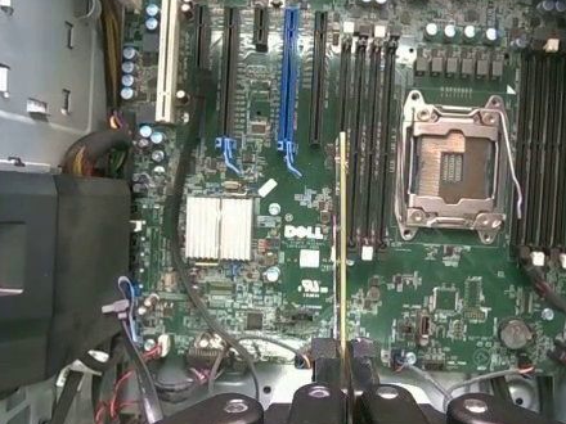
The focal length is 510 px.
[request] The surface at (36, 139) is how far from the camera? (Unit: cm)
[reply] Looks like 27.0cm.
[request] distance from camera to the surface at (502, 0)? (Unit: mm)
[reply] It's about 338mm away.
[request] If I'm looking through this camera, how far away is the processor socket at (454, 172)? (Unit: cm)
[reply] Looks like 34.3cm.
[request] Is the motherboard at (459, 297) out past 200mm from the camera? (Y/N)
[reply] Y
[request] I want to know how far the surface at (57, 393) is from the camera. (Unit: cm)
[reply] Around 30.9cm.
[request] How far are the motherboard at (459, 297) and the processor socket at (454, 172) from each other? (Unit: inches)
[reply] It comes to 3.5in.
